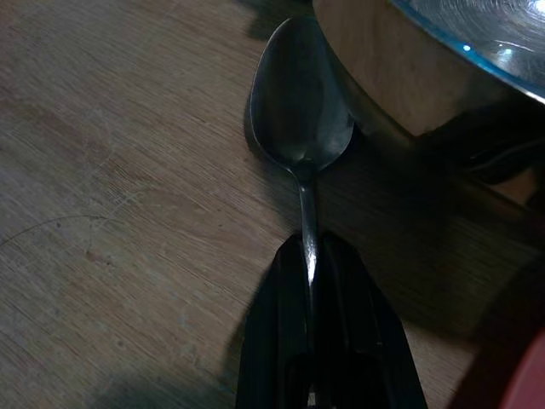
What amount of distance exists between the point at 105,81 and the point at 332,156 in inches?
3.59

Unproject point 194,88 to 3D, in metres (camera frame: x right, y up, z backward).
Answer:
(-0.028, 0.040, -0.130)

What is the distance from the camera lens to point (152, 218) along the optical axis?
111 millimetres

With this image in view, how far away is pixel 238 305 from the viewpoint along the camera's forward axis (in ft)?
0.33

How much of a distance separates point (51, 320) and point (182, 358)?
0.129 ft

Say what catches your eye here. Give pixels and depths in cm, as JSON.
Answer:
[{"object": "metal spoon", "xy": [300, 110], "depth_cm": 11.2}]

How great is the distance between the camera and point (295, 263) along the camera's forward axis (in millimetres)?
85

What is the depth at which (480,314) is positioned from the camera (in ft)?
0.32

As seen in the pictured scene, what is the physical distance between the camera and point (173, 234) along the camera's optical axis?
109 millimetres

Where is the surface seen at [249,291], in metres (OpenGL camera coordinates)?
(-0.006, -0.028, -0.101)

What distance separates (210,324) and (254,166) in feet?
0.17

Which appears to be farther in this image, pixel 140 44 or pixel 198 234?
pixel 140 44

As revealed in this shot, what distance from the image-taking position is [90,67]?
0.448ft

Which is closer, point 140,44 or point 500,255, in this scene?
point 500,255

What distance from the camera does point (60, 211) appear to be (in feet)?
0.37

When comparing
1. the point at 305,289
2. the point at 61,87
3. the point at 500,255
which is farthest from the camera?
the point at 61,87

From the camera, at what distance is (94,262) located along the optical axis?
0.11 m

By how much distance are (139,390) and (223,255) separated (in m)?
0.04
